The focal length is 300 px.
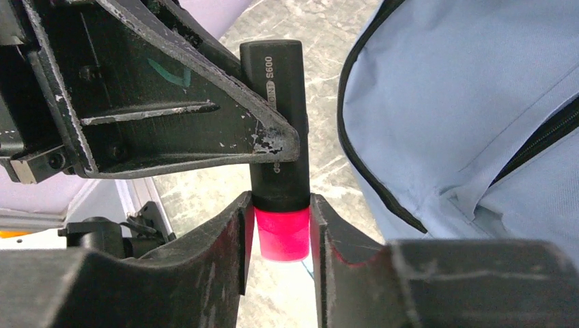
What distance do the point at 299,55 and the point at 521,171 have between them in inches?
8.26

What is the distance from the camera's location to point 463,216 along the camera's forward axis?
250mm

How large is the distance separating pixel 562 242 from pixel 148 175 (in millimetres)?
256

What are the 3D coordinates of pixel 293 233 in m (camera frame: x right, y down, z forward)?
(-0.001, 0.034, 0.143)

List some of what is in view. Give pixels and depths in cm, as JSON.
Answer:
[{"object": "marker", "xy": [280, 184], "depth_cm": 13.2}]

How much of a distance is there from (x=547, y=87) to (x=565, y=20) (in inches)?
2.63

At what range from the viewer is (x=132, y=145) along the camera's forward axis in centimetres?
12.6

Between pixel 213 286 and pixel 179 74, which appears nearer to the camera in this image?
pixel 213 286

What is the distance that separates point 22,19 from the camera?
3.60 inches

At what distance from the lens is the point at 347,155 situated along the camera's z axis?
0.326 m

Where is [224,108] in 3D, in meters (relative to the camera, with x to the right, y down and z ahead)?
(-0.027, -0.021, 0.115)

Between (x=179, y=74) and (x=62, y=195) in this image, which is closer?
(x=179, y=74)

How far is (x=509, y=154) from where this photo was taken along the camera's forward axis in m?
0.224

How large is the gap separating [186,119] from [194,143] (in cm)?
1.1

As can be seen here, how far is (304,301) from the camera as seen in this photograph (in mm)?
358

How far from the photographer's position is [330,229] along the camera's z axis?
95 millimetres

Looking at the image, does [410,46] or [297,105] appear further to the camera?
[410,46]

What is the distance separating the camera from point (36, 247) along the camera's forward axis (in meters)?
0.338
